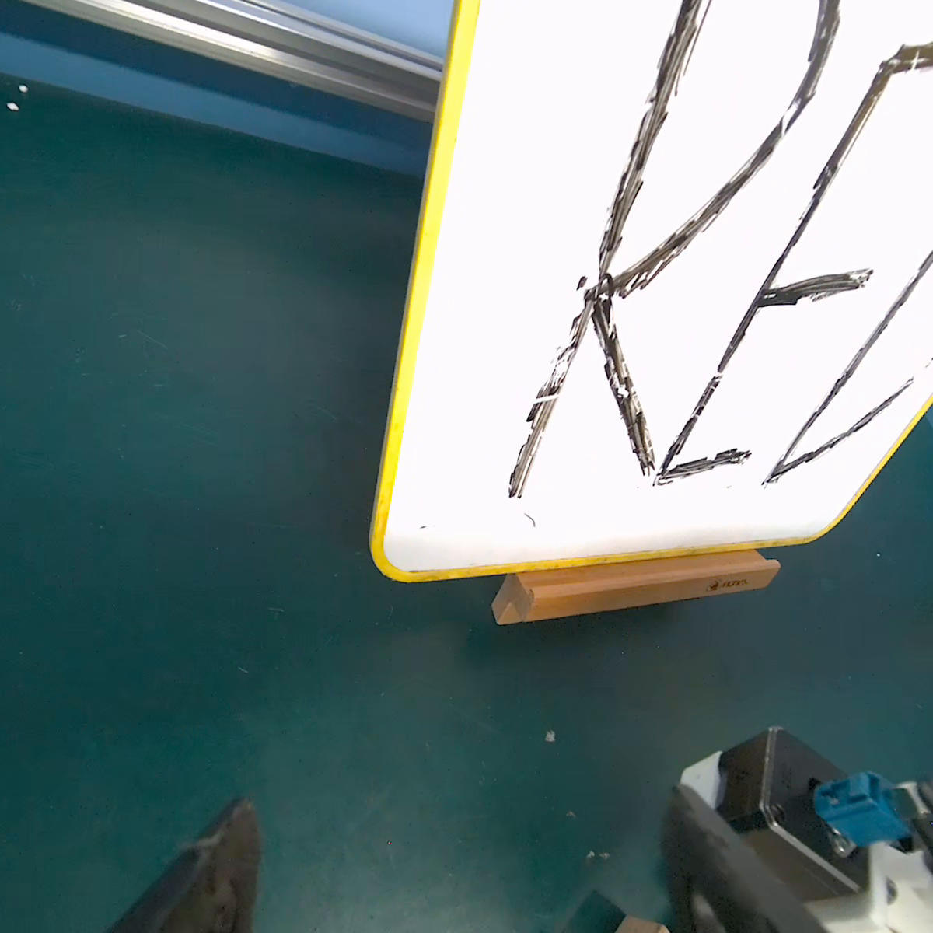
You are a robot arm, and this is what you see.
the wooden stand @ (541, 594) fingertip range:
17.3 cm
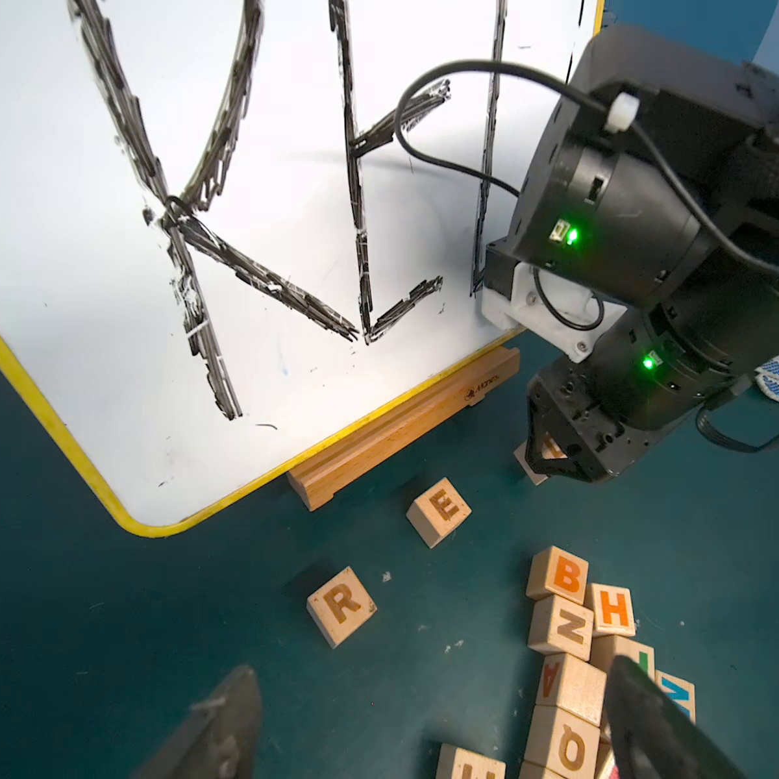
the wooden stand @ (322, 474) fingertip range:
16.8 cm
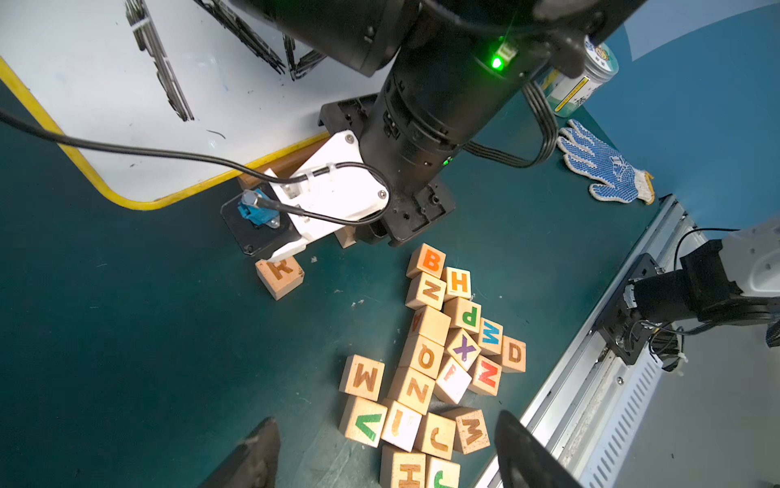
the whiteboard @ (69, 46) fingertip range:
21.9 cm
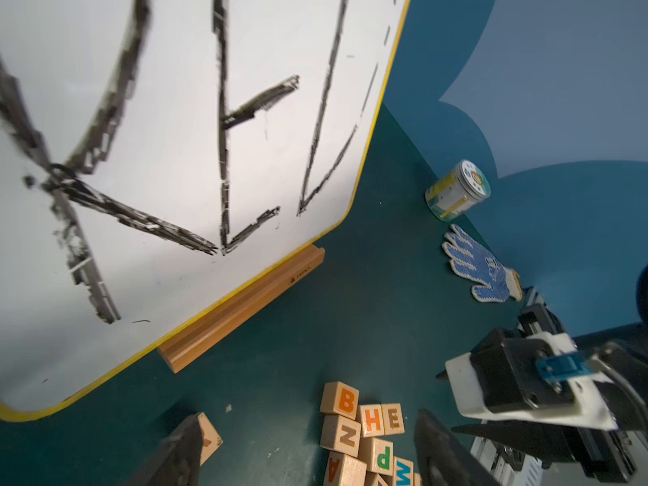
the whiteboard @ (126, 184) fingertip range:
12.4 cm
